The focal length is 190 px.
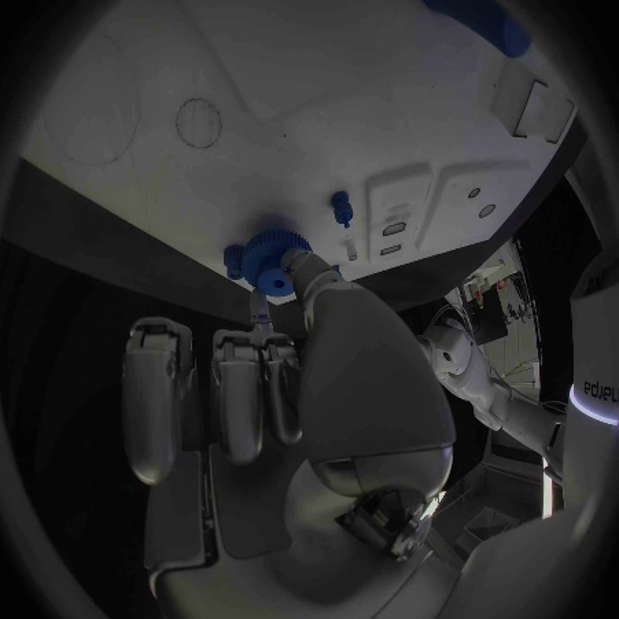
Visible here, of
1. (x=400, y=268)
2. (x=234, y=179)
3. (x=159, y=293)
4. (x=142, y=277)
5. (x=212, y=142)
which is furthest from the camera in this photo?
(x=400, y=268)

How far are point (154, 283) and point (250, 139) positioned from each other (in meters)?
0.19

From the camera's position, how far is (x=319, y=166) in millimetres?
104

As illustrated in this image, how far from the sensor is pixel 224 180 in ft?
0.32

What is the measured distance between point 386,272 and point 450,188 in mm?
178

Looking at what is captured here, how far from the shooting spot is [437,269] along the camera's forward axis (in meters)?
0.32

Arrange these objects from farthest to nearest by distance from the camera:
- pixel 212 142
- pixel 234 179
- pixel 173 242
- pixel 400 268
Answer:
pixel 400 268 → pixel 173 242 → pixel 234 179 → pixel 212 142

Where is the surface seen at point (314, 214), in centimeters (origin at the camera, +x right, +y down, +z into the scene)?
(0.5, -6.2, 14.4)

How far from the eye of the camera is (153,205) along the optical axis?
90 mm

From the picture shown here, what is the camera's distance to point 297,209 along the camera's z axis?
0.444ft

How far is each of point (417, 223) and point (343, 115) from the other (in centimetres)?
12.1

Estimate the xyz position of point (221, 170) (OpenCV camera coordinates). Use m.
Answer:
(-0.051, -0.066, 0.090)

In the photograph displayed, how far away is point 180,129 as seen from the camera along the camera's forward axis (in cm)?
6.0

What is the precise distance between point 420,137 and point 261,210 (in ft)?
0.39

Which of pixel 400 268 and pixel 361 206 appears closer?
pixel 361 206

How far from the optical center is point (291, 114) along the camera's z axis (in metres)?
0.07

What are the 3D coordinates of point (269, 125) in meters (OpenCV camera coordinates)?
(-0.020, -0.075, 0.075)

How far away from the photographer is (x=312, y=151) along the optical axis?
0.308ft

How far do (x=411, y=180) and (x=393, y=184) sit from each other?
1.5 centimetres

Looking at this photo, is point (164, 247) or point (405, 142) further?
point (164, 247)

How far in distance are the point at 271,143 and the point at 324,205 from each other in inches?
2.45

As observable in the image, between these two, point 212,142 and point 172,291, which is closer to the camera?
point 212,142

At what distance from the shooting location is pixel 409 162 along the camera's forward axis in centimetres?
10.5
